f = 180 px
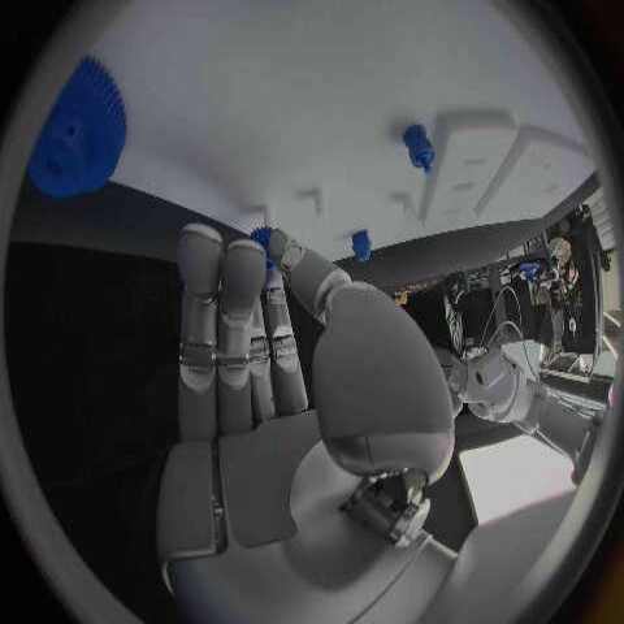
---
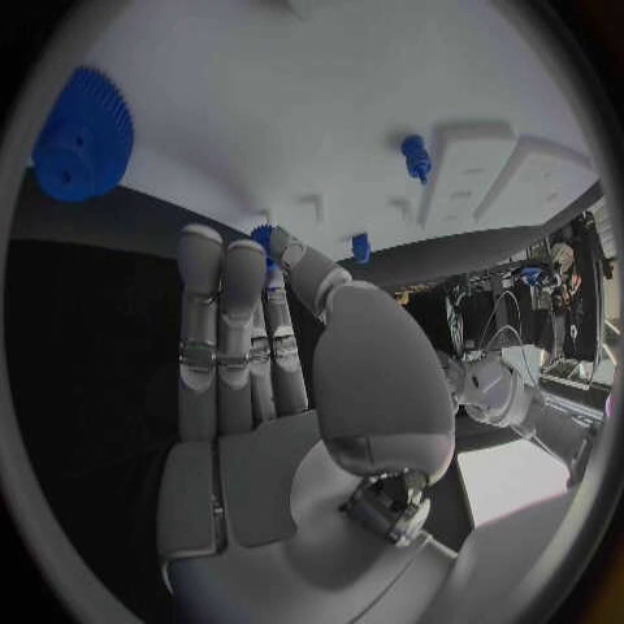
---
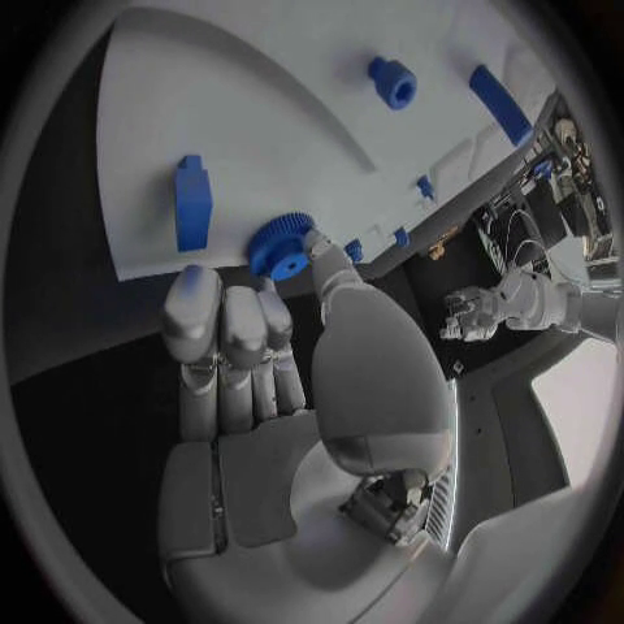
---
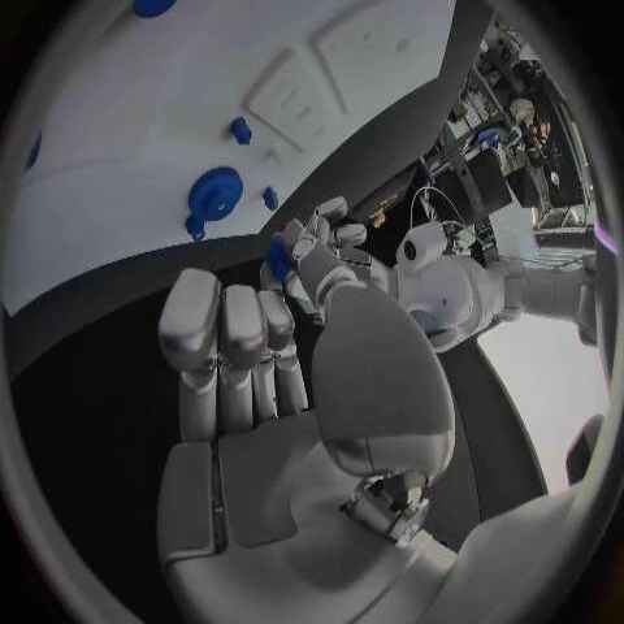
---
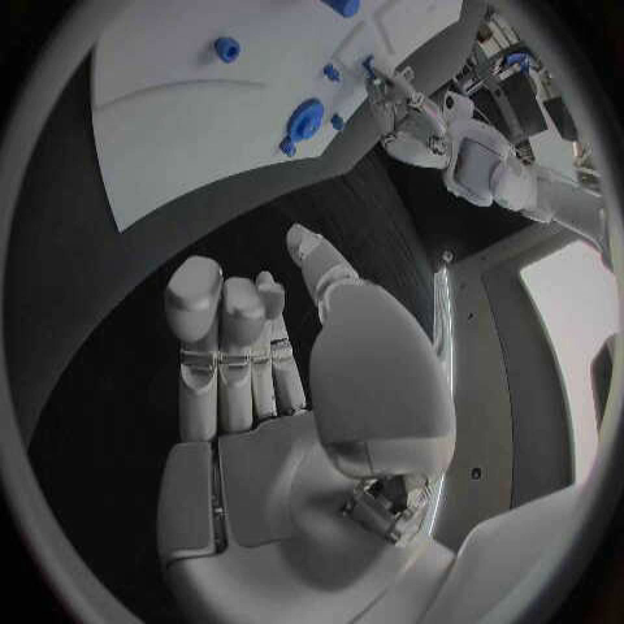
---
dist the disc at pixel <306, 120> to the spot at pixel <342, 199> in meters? 1.198
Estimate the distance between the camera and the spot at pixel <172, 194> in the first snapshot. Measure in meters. 0.083
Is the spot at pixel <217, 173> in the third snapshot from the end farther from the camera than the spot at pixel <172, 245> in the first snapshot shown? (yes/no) No.
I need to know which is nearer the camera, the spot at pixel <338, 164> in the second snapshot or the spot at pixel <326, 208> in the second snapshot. spot at pixel <338, 164> in the second snapshot
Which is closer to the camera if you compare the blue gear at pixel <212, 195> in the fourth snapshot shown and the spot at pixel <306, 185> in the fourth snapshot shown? blue gear at pixel <212, 195> in the fourth snapshot shown
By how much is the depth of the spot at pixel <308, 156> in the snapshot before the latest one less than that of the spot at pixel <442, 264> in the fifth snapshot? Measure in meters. 1.878
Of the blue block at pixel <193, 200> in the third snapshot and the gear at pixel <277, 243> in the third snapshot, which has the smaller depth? blue block
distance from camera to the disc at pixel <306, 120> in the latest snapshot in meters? 0.182
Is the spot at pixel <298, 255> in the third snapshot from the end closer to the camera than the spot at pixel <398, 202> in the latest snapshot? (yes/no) Yes.
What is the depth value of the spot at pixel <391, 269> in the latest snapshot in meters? 1.501
